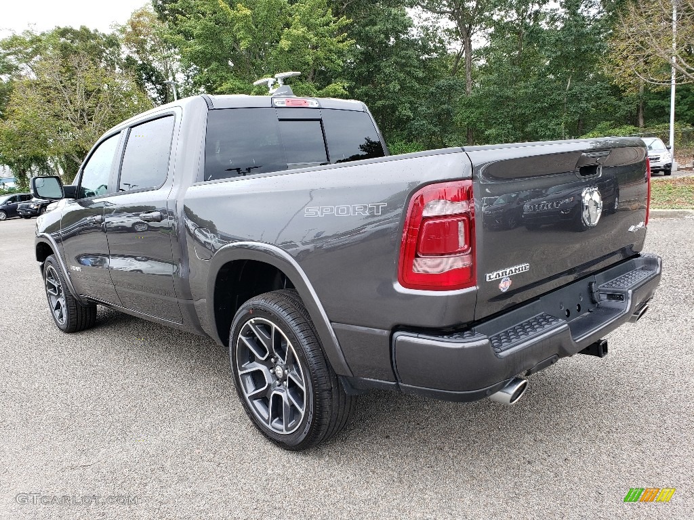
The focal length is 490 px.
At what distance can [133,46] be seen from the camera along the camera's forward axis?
136 feet

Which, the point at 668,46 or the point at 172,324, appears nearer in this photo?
the point at 172,324

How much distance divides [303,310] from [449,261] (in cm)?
87

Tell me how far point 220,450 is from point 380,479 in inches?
35.5

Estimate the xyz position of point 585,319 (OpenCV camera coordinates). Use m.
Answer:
(1.17, 0.29, 2.43)

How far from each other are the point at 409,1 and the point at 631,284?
32.6 metres

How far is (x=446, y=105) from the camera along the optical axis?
3288 cm

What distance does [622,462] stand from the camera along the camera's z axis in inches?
92.0

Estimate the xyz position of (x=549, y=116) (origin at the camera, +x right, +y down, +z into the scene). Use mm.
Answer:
(13235, -9422, 32375)

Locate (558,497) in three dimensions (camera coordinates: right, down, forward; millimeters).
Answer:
(914, 1028, 2143)

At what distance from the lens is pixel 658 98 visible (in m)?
34.5

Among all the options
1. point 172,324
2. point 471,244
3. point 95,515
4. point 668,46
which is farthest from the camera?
point 668,46

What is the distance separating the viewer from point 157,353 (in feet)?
13.9

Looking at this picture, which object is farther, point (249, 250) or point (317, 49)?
point (317, 49)

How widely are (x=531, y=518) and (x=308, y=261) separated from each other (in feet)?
4.66

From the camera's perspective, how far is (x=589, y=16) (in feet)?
101

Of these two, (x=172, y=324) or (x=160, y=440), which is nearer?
(x=160, y=440)

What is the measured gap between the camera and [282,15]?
22828 millimetres

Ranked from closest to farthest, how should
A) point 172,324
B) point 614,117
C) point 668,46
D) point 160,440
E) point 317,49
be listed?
point 160,440 < point 172,324 < point 668,46 < point 317,49 < point 614,117

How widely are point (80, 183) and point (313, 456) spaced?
11.0 ft

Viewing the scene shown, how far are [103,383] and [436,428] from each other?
2.46m

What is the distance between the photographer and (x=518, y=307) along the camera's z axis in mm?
2158

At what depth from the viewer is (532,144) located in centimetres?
219
